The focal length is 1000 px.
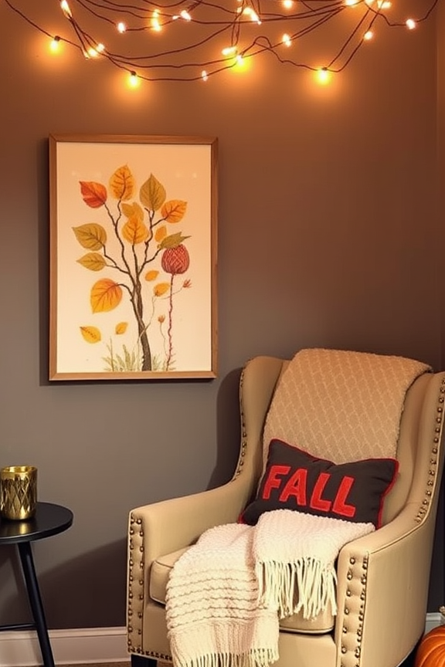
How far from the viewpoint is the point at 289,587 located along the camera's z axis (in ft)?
8.87

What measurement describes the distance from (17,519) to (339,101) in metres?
1.86

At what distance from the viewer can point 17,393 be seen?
3.53 meters

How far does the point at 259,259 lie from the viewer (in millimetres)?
3654

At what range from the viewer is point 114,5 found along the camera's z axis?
352 centimetres

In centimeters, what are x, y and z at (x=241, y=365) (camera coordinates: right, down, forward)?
(7, 12, 366)

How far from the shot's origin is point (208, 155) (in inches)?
141

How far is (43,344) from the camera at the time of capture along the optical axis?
354cm

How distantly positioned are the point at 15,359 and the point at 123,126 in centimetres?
91

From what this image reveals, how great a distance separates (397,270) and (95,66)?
1.33m

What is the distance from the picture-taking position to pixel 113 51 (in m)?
3.54

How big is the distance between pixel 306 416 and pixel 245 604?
0.81 meters

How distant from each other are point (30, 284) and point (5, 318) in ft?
0.48

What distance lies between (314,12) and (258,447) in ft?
5.21

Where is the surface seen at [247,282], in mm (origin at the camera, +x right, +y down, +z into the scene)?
(91, -187, 3647)

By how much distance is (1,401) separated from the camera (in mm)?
3522

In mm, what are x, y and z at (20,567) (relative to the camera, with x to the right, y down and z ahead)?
(-711, 821, 3560)

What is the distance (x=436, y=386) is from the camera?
3.24 metres
